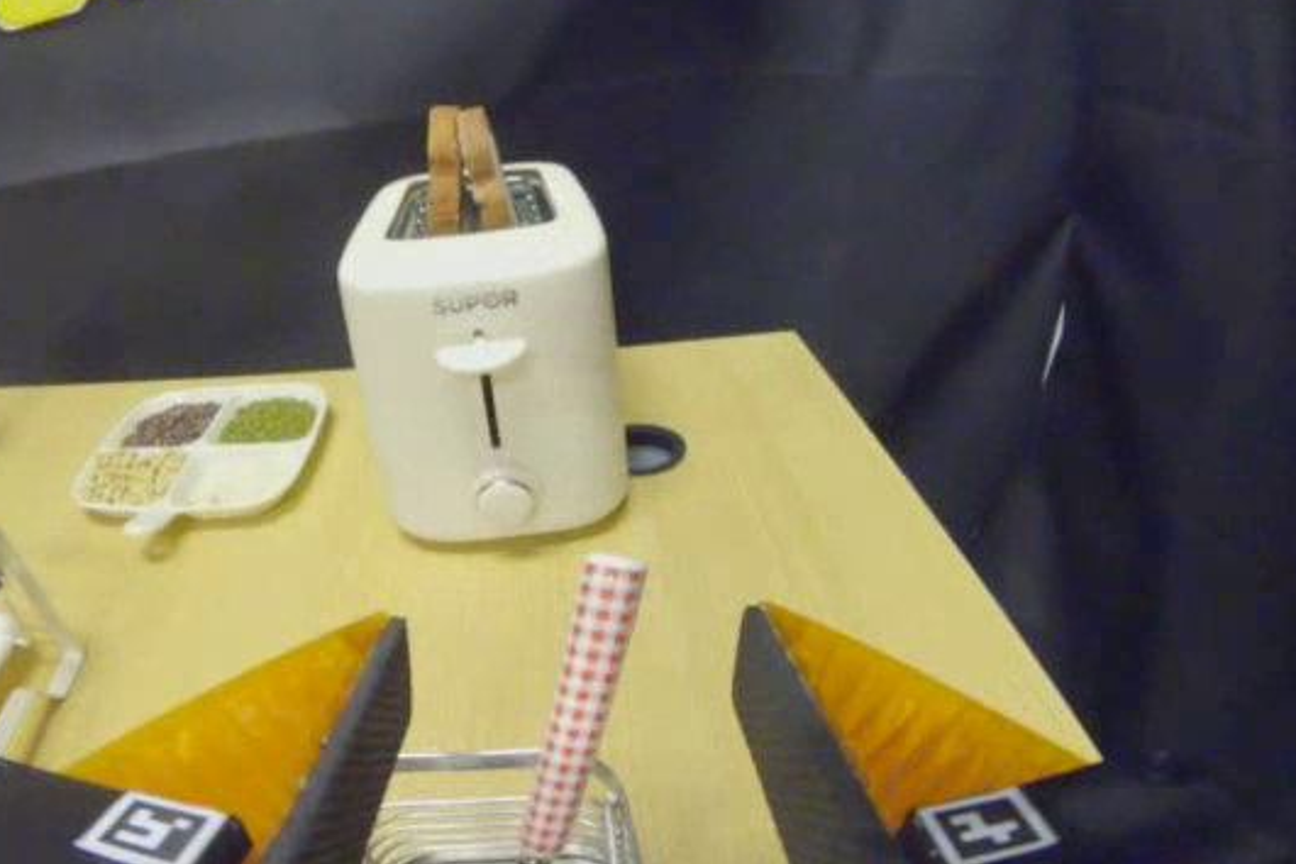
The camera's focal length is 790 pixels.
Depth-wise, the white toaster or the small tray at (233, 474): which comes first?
white toaster
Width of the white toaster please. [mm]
118
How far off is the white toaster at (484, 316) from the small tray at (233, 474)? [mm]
217
